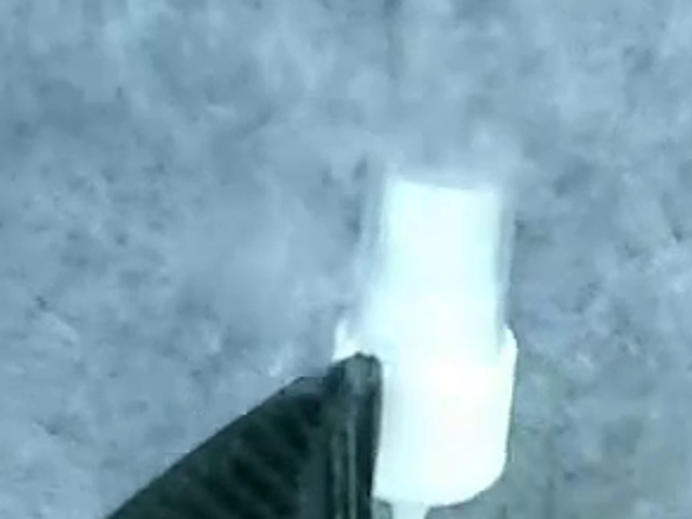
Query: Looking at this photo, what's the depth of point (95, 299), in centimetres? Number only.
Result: 14.1
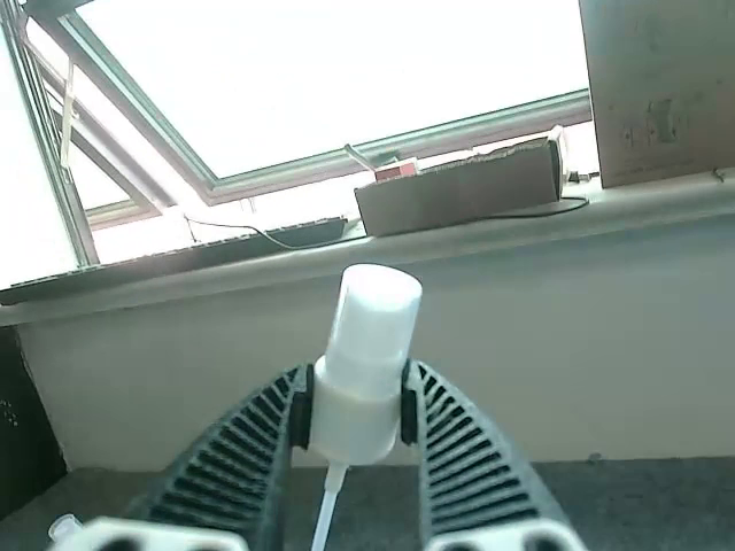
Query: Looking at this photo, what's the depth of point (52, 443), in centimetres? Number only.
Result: 74.2
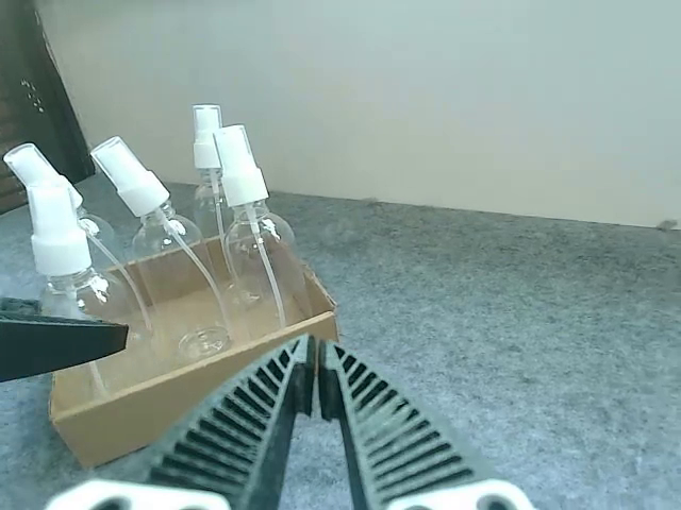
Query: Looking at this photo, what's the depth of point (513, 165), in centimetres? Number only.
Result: 42.7
